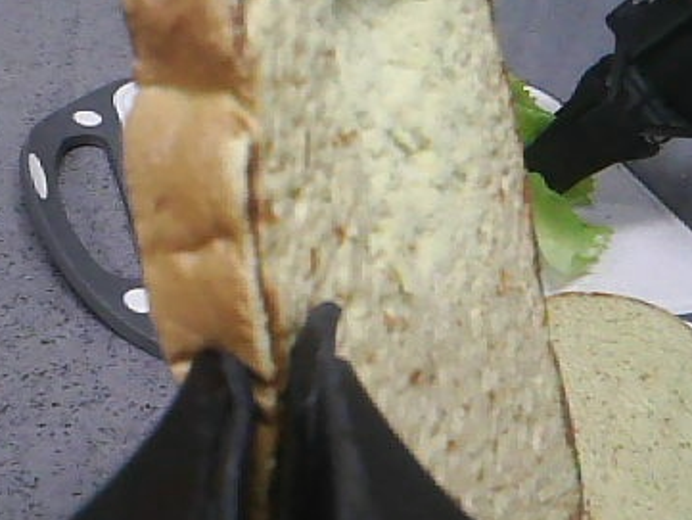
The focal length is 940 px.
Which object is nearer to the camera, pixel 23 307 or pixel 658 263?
pixel 23 307

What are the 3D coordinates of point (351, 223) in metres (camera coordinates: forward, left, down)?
(0.138, -0.001, -0.005)

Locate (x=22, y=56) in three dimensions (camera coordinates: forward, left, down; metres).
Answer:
(0.556, 0.197, -0.123)

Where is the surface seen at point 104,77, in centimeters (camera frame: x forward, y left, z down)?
(55.9, 14.7, -11.1)

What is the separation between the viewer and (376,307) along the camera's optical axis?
0.470ft

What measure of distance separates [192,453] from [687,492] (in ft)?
1.034

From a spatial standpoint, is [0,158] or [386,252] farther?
[0,158]

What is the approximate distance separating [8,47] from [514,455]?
1.573 ft

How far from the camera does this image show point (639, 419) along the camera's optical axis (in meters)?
0.386

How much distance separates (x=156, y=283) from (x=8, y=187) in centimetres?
36.8

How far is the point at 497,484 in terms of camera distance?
0.176m

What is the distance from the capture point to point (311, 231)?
0.127 metres

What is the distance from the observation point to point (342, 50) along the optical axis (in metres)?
0.139

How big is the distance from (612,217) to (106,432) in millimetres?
317

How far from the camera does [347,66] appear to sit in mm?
140

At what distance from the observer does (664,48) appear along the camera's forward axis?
0.466m

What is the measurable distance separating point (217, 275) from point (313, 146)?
2.5 cm

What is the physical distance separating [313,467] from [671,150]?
0.591m

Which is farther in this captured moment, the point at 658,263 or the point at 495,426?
the point at 658,263

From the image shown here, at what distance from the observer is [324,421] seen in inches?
3.94

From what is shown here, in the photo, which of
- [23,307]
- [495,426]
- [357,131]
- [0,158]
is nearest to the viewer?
[357,131]

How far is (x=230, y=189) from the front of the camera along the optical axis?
0.112m

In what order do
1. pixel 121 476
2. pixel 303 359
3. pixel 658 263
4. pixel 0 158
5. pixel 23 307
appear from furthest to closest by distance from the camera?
pixel 658 263, pixel 0 158, pixel 23 307, pixel 303 359, pixel 121 476
